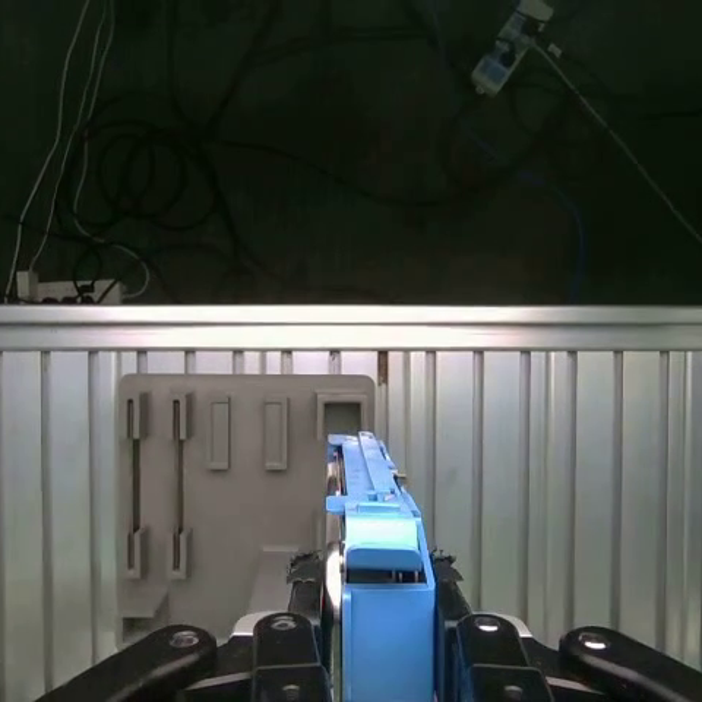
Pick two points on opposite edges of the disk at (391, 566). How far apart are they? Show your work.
Actual span ~ 2.6 cm
Endpoints: (327, 568), (434, 565)
Apparent span = sqrt((434 - 327)**2 + (568 - 565)**2) = 107 px
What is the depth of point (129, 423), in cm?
45.2
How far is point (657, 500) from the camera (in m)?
0.487
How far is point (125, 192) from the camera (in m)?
1.299
